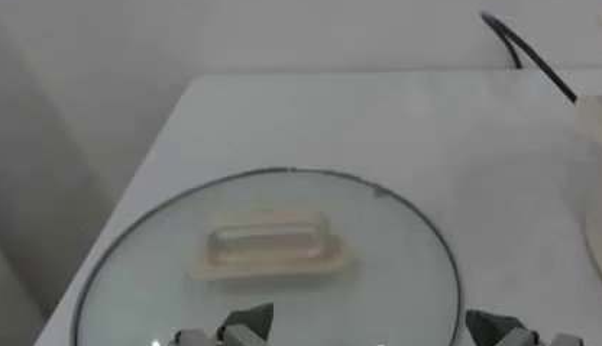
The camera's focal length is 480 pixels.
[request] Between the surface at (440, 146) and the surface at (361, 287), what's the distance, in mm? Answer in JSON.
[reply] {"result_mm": 211}
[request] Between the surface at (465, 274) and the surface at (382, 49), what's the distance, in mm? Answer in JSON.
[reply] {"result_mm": 371}
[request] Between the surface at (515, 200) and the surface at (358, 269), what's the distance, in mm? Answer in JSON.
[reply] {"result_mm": 169}
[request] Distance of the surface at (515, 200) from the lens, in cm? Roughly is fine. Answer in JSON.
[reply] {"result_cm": 42}
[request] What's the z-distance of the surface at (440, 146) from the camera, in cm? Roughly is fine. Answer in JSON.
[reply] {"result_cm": 49}
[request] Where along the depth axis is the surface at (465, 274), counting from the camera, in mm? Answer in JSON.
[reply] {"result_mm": 352}
